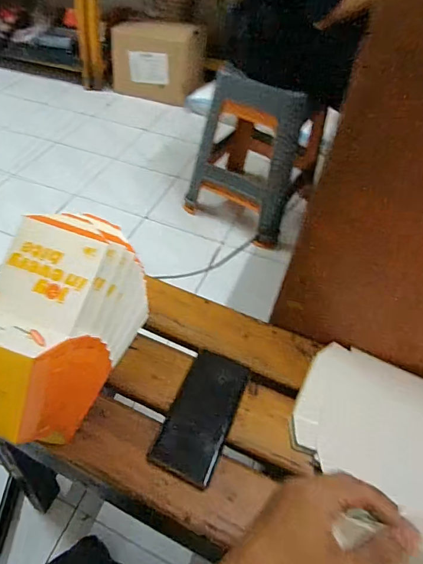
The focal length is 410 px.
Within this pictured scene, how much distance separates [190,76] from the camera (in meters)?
2.091

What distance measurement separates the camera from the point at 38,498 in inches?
32.85

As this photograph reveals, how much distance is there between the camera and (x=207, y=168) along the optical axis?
59.12 inches

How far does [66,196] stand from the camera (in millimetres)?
1668

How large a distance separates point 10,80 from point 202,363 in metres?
1.947

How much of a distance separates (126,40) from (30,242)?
211.1 cm

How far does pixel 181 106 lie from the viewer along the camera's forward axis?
6.975 ft

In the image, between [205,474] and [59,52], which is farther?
[59,52]

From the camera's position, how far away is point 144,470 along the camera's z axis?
1.621 ft

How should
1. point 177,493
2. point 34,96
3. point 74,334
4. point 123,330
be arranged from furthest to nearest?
1. point 34,96
2. point 123,330
3. point 177,493
4. point 74,334

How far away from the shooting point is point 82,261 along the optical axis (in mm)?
428

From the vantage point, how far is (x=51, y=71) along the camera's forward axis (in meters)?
2.130

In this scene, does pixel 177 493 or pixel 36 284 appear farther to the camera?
pixel 177 493

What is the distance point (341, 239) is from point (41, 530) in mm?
793

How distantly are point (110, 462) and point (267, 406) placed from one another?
20.9cm

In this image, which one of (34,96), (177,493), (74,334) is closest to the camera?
(74,334)

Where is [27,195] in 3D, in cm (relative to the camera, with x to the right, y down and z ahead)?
(-77.3, -36.5, 163.0)

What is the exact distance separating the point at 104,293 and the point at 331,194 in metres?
0.379

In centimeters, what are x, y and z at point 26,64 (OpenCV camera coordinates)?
(-98.2, -115.9, 202.0)

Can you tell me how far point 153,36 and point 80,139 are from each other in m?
0.671

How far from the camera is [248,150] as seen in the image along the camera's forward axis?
1777 mm

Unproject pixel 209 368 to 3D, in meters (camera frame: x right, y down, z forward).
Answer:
(-0.006, 0.116, 0.576)

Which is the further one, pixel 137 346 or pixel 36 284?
pixel 137 346
